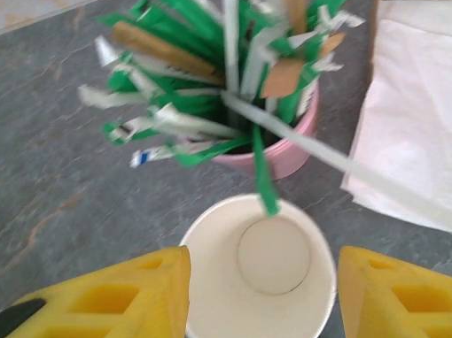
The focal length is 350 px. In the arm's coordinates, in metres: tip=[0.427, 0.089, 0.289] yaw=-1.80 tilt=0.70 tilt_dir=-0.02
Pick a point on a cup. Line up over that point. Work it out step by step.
Cup: pixel (263, 277)
Where the gripper would land: (312, 227)
Error right in the picture ≈ -0.037 m
Error up in the picture ≈ -0.037 m
Picture right, in the arm's axes = (cos(yaw), sin(yaw)) = (cos(-1.80), sin(-1.80)) = (-0.227, -0.974)
Picture up, in the arm's axes = (-sin(yaw), cos(yaw)) = (0.974, -0.227)
Move = error right × picture right + error up × picture up = -0.037 × (-0.227, -0.974) + (-0.037) × (0.974, -0.227) = (-0.028, 0.044) m
Goal = tip + move = (0.427, 0.089) + (-0.028, 0.044) = (0.399, 0.133) m
Length of the move = √((-0.028)² + 0.044²) = 0.052 m
Lined up before moving (within 0.02 m)? 0.052 ≥ 0.02, so no
